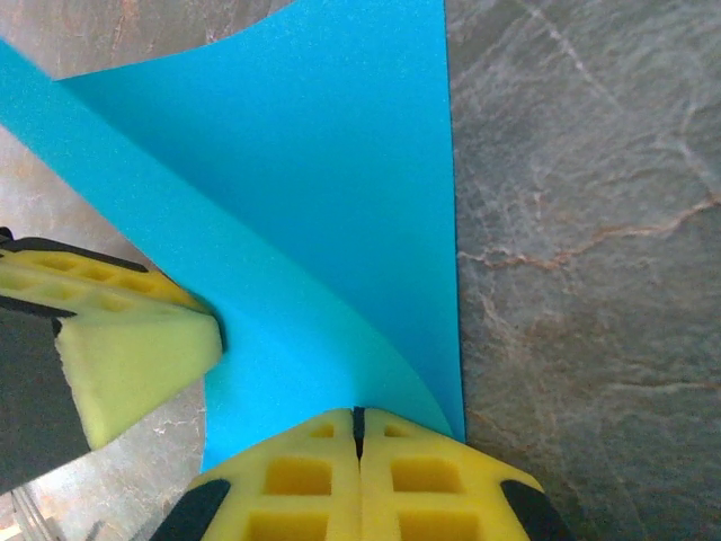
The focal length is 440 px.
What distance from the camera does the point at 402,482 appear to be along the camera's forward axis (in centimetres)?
7.3

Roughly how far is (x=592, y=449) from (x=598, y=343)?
0.053 feet

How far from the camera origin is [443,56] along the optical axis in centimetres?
6.9

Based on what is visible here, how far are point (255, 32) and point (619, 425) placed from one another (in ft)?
0.329

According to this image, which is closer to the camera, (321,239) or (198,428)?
(321,239)

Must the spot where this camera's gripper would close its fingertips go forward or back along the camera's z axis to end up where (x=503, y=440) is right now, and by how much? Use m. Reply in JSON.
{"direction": "back", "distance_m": 0.020}

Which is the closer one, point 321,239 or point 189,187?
point 321,239

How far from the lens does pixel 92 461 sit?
0.882 feet

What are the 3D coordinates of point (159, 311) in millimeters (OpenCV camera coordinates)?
(-55, 12, 118)

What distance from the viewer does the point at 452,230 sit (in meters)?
0.072

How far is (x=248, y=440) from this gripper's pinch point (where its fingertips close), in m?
0.051

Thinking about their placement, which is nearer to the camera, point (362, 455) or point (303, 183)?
point (362, 455)

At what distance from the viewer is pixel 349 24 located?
7.8cm

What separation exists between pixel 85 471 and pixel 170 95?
0.920ft

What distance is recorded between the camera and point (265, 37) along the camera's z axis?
0.093 meters

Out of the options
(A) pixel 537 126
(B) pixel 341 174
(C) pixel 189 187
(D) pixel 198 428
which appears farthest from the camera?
(D) pixel 198 428

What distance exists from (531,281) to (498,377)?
0.017 metres

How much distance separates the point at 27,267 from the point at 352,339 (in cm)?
9.8

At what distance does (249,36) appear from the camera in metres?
0.097

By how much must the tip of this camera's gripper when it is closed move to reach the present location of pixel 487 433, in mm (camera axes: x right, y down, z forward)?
(21, -7, -18)

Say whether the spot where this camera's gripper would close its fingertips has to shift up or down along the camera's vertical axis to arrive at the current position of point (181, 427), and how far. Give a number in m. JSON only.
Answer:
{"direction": "down", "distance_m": 0.025}

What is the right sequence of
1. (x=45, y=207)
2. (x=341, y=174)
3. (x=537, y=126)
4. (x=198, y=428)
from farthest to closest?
1. (x=45, y=207)
2. (x=198, y=428)
3. (x=341, y=174)
4. (x=537, y=126)

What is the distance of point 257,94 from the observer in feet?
0.321

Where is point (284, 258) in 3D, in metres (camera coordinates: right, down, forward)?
(-0.018, -0.002, 0.101)

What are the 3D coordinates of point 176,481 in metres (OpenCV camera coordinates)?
(-0.077, 0.087, 0.177)

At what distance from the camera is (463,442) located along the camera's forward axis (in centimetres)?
7.8

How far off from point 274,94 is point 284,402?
7.4cm
